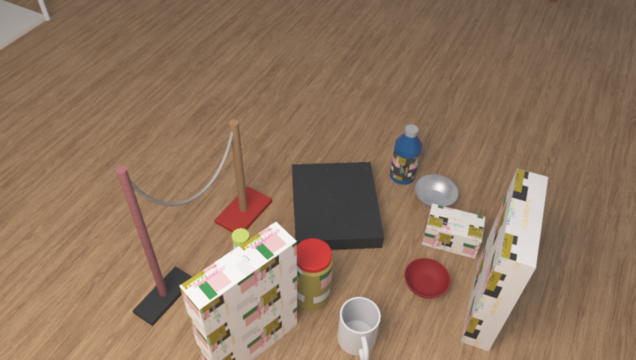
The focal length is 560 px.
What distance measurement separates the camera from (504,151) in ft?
4.83

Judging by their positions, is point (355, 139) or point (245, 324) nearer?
point (245, 324)

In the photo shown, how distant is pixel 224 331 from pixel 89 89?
975mm

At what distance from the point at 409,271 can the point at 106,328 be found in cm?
62.6

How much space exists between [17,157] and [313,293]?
856mm

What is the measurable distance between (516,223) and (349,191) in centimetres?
45.7

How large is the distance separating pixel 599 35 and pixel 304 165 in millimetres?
1157

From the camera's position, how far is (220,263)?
2.881 feet

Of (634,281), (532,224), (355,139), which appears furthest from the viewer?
(355,139)

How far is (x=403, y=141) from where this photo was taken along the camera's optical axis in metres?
1.30

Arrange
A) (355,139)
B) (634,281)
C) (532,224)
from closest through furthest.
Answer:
(532,224) < (634,281) < (355,139)

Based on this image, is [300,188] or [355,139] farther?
[355,139]

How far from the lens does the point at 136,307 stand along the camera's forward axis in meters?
1.12

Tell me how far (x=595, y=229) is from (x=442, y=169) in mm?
377

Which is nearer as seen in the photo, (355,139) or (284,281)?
(284,281)

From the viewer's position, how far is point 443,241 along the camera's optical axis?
1.23 m

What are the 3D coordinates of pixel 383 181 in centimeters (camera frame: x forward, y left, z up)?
(138.7, -16.2, -0.5)

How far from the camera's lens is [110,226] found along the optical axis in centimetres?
127.6

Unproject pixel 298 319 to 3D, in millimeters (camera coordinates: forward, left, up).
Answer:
(1132, 38, -280)

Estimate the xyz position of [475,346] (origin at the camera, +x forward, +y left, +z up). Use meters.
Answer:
(1.099, -0.308, -0.324)

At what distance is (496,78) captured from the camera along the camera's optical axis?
167.7cm

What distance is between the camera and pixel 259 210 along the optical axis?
1298 millimetres

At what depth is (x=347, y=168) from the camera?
4.456 feet
